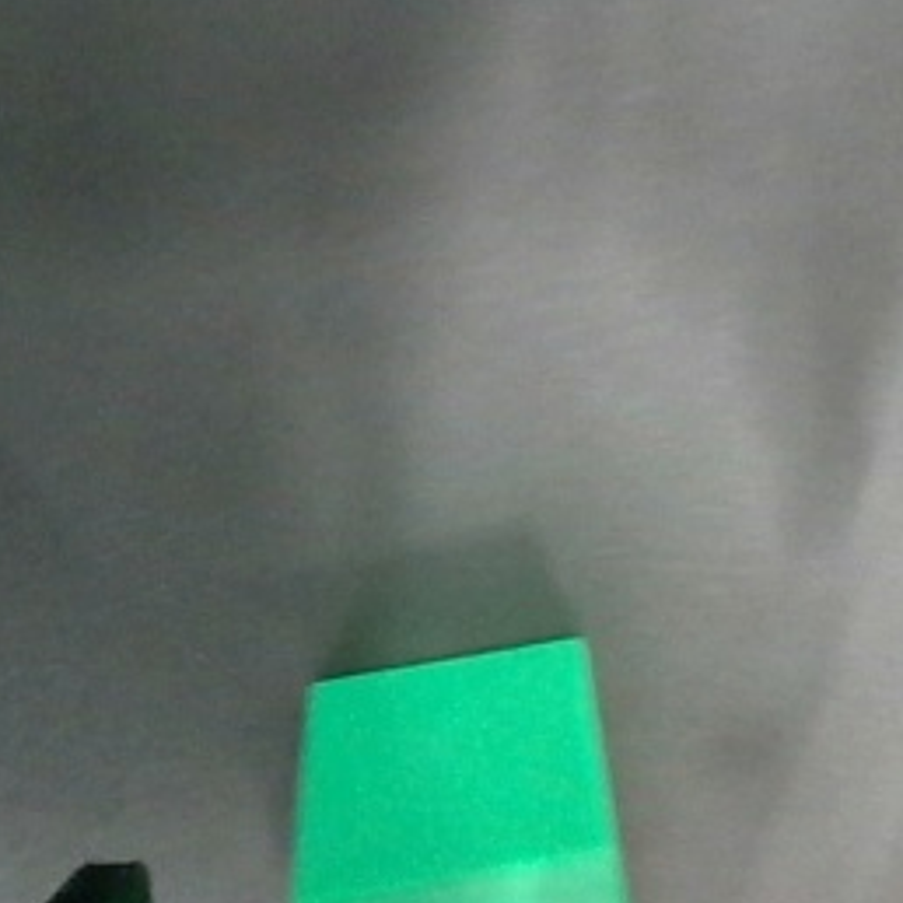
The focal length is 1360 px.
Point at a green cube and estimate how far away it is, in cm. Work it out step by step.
Pixel: (463, 894)
Endpoints: (296, 893), (613, 838)
Size in the image = √((613 − 296)² + (893 − 838)²) = 322 px
True size ≈ 3.4 cm
Distance from the camera = focal length × true size / size in the image = 1360 × 3.4 / 322 = 14.4 cm
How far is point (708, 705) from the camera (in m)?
0.188
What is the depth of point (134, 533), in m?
0.158
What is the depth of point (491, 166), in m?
0.139
